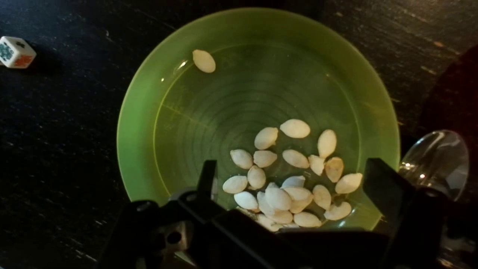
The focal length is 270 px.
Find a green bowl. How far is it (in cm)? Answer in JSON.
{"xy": [136, 126], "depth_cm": 19.7}
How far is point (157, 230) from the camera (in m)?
0.104
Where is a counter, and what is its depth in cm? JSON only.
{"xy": [56, 149], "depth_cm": 22.8}
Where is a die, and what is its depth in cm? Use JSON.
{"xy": [18, 52], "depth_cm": 20.1}
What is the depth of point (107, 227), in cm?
23.5
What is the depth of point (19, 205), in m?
0.244
